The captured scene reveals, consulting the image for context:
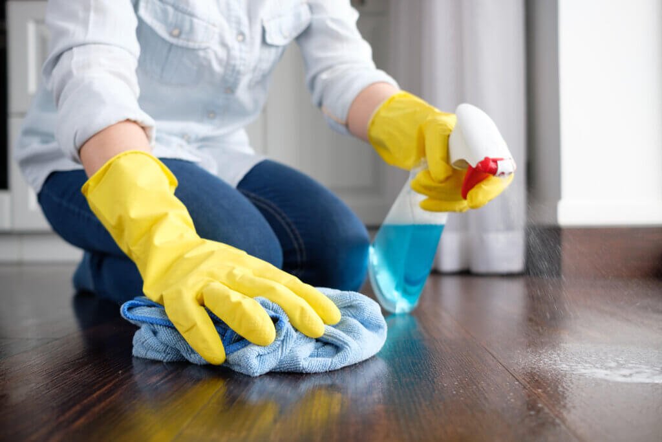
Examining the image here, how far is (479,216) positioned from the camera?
1.73 m

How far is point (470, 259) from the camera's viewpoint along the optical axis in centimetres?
177

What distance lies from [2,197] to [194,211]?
5.10 ft

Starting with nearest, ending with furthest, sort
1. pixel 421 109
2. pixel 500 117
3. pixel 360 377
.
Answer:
pixel 360 377
pixel 421 109
pixel 500 117

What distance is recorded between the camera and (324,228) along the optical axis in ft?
3.74

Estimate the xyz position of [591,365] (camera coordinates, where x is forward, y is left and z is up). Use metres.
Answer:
(0.66, -0.26, -0.14)

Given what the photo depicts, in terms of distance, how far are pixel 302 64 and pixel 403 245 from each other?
1.35 m

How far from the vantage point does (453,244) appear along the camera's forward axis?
5.84 ft

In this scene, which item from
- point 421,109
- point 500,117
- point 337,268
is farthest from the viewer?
point 500,117

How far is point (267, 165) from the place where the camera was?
1228 mm

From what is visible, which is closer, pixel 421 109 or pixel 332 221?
pixel 421 109

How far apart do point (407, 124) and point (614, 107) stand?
86cm

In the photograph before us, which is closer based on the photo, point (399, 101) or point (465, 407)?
point (465, 407)

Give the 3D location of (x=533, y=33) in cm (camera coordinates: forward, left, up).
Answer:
(176, -54, 50)

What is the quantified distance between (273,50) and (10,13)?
1430 millimetres

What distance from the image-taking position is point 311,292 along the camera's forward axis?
0.65m

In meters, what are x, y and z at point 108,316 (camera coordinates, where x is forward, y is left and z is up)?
(1.05, 0.35, -0.15)

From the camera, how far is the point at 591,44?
1562mm

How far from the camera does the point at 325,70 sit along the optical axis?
1.17 metres

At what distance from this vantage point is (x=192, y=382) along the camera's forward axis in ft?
1.98

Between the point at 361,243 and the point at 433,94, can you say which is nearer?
the point at 361,243

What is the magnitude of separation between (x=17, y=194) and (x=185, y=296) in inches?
72.4

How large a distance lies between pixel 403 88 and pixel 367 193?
1.29 ft
